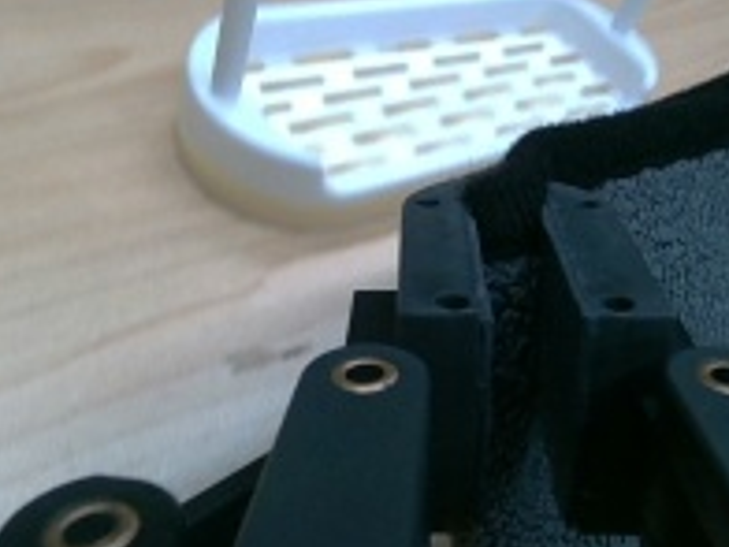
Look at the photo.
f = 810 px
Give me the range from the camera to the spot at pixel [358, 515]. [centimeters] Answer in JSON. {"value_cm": 5.7}
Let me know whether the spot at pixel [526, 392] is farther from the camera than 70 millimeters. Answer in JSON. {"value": true}
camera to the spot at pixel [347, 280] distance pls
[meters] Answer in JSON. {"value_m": 0.209}
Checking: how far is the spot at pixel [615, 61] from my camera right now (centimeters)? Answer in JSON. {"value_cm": 27.9}
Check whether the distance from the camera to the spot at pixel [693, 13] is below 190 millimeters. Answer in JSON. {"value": false}
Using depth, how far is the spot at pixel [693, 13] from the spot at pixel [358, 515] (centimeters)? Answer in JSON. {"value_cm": 38.0}
